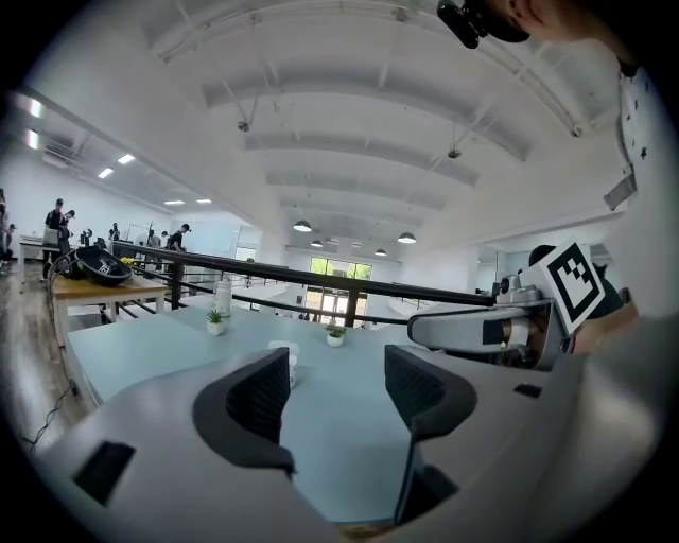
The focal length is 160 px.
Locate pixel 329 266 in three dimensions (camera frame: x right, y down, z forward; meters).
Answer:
(-0.482, -0.226, 6.771)

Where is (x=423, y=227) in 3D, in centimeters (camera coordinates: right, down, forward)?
(313.7, -168.9, 555.8)

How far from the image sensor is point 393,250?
667.5 cm

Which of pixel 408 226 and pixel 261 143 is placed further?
pixel 408 226

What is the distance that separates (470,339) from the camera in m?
0.10

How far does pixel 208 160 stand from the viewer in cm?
212.1

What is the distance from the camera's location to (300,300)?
7329 mm

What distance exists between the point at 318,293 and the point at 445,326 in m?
7.53

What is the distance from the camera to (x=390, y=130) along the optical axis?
2.38m

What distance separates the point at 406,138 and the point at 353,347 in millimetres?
3682

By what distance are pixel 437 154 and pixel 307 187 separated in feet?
11.55

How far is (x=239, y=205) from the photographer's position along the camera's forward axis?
3392 millimetres

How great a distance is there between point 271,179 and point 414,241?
465.2cm

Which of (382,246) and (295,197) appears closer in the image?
(295,197)

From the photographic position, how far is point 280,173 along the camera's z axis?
4.03 metres

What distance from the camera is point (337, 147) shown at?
2.94 m

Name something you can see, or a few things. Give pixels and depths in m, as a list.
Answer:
- container (294, 366): 0.320 m

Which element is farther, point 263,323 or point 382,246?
point 382,246
